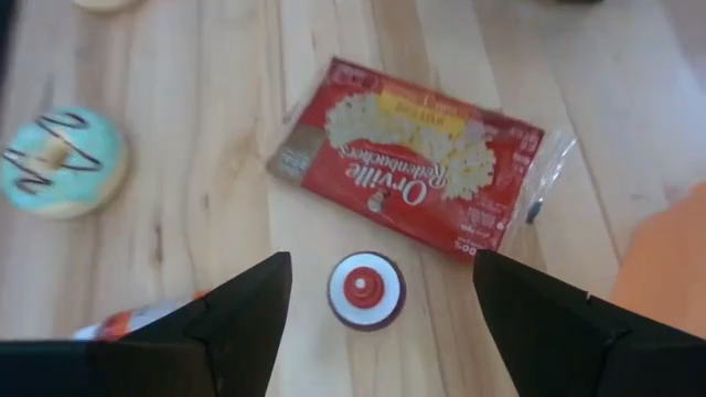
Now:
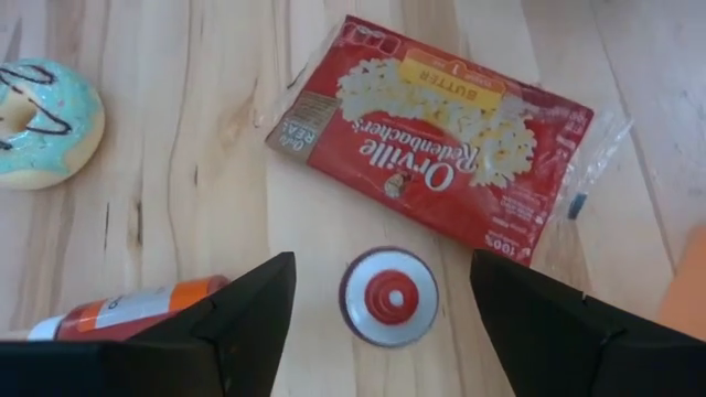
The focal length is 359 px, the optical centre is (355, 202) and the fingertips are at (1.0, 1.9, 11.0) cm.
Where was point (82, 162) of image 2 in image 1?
[109, 193]
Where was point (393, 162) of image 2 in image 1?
[374, 182]
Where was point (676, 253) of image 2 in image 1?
[622, 248]
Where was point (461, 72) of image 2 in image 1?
[431, 102]
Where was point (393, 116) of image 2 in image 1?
[373, 142]
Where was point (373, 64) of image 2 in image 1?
[355, 99]
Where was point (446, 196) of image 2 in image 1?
[421, 209]
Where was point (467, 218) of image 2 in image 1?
[439, 227]
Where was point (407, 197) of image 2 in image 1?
[388, 211]
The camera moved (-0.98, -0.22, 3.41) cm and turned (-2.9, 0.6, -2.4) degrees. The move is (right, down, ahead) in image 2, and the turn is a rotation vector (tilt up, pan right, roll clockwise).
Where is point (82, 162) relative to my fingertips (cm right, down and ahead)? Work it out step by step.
In image 1: (109, 193)
Lens distortion: small
Without the rotation = (109, 193) rotated by (2.9, -0.6, 2.4) degrees = (104, 164)
Parallax in x = 104 − 82 = 22 px
Pixels from centre = 104 − 355 = -251 px
Depth = (focal length × move right − pixels from centre × move ahead) ÷ parallax = (359 × (-0.98) − (-251) × 3.41) ÷ 22 = (-351.82 − (-855.91)) ÷ 22 = 504.09 ÷ 22 = 22.9 cm
Right of the camera ≈ -17.7 cm
Down from the camera ≈ -2.6 cm
From the fingertips = (right, down, depth) − fingertips = (-17.7, -2.6, 22.9) − (1.0, 1.9, 11.0) = (-18.7, -4.5, 11.9) cm
Would closing now pinch that exact spot? no
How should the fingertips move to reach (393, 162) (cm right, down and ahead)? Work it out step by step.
In image 1: (374, 182)
Lens distortion: small
Without the rotation = (374, 182) rotated by (2.9, -0.6, 2.4) degrees = (372, 164)
Parallax in x = 372 − 393 = -21 px
Pixels from centre = 372 − 355 = 17 px
Depth = (focal length × move right − pixels from centre × move ahead) ÷ parallax = (359 × (-0.98) − 17 × 3.41) ÷ (-21) = (-351.82 − 57.97) ÷ (-21) = -409.79 ÷ (-21) = 19.5 cm
Right of the camera = (x − centre x) × depth ÷ focal length = (393 − 355) × 19.5 ÷ 359 = 2.1 cm
Down from the camera = (y − centre y) × depth ÷ focal length = (162 − 202) × 19.5 ÷ 359 = -2.2 cm
From the fingertips = (right, down, depth) − fingertips = (2.1, -2.2, 19.5) − (1.0, 1.9, 11.0) = (1.1, -4.1, 8.5) cm
Would closing now pinch that exact spot? no
